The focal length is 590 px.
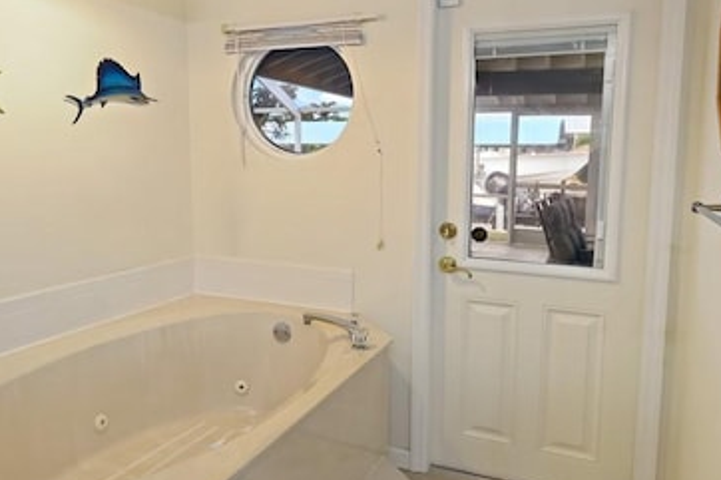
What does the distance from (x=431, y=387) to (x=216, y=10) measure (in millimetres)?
1927

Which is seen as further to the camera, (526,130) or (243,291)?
(243,291)

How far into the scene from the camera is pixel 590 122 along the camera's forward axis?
2232 mm

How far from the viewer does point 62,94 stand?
212cm

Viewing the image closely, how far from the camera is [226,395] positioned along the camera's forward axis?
256cm

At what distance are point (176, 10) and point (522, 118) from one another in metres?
1.62

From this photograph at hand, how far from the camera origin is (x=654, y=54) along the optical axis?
2101 millimetres

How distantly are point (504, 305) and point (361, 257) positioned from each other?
62cm

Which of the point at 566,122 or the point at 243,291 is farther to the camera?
the point at 243,291

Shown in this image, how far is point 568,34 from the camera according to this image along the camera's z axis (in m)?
2.21

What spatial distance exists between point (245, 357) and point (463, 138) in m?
1.31

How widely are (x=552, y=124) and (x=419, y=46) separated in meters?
0.59

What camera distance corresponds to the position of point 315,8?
2.45m

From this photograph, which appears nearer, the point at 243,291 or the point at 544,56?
the point at 544,56

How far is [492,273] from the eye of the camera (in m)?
2.40

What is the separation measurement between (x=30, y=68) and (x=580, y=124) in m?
2.00

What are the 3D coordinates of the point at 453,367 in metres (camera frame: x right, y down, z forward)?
(0.38, 0.53, 2.51)

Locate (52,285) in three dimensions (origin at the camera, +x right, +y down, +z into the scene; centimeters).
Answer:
(-117, 17, 214)

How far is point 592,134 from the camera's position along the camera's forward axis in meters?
2.24

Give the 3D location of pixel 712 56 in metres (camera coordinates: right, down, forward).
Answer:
(1.07, -0.56, 1.88)

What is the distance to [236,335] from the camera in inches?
101
